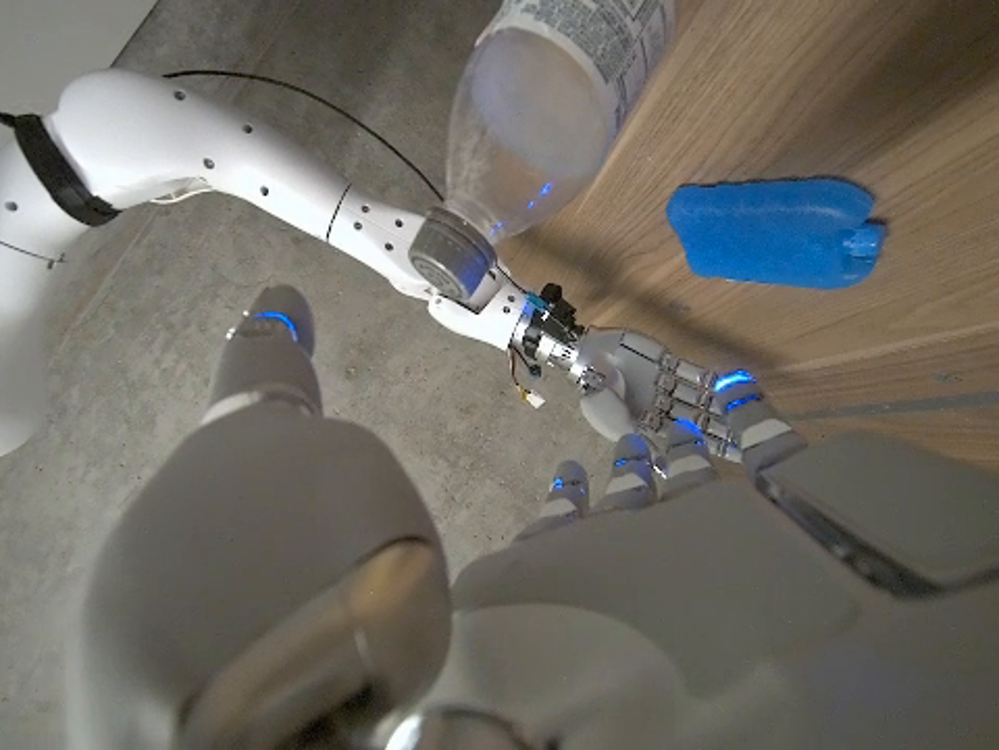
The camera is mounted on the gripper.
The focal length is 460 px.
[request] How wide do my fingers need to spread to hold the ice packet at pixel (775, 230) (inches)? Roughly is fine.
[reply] My estimate is 3 inches.
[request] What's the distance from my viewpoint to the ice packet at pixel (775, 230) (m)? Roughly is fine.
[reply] The camera is 0.33 meters from the ice packet at pixel (775, 230).
